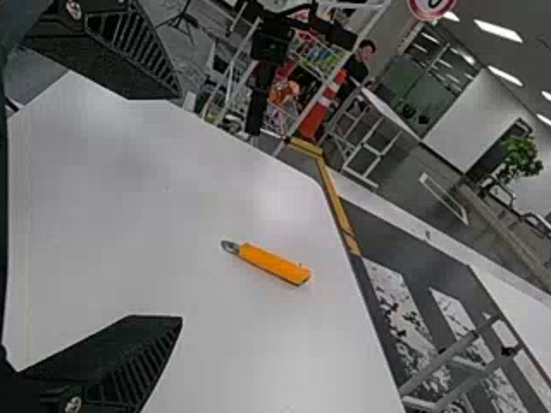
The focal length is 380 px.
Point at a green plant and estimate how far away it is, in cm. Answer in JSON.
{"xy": [520, 164], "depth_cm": 680.9}
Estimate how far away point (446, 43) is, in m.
6.472
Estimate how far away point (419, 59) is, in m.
6.610
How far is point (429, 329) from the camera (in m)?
2.408
